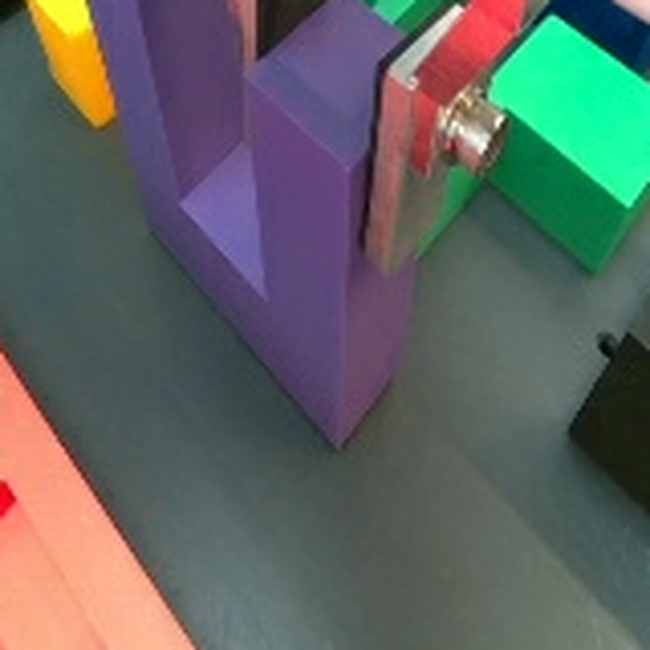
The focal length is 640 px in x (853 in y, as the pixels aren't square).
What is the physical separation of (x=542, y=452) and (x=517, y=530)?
22mm

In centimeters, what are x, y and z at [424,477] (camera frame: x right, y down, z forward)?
(3.1, 3.6, 20.4)

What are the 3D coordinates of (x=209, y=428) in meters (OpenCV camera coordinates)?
(-0.038, 0.025, 0.208)

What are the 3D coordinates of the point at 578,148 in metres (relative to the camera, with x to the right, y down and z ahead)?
(0.087, -0.045, 0.220)

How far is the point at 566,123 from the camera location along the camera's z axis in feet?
0.734

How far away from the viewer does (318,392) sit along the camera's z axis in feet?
0.671

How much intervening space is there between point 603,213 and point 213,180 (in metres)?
0.134

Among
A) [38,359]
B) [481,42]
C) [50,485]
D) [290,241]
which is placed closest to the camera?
[481,42]

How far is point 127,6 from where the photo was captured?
0.559ft

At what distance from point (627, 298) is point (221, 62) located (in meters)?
0.156

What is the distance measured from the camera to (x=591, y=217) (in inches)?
8.78

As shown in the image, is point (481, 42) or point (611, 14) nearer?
point (481, 42)

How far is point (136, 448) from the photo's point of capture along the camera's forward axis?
0.205m

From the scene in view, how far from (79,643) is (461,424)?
125 mm

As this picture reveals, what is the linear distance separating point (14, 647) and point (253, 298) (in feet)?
0.342

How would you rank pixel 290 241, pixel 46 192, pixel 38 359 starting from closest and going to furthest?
pixel 290 241 → pixel 38 359 → pixel 46 192

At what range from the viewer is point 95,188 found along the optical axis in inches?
9.74

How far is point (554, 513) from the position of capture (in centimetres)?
20.0

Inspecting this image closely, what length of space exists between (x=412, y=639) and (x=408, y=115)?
0.384ft

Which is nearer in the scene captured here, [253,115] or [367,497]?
[253,115]

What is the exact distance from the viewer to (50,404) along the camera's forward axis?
0.690 feet

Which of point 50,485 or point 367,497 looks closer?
point 50,485

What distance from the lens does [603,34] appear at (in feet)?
0.874
